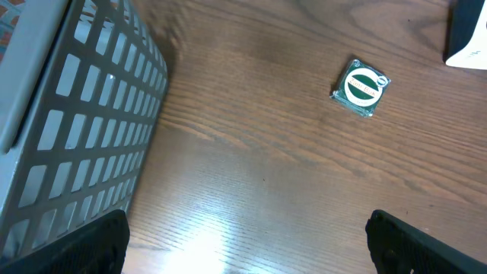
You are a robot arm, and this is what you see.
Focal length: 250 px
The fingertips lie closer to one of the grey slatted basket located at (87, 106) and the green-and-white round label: the grey slatted basket.
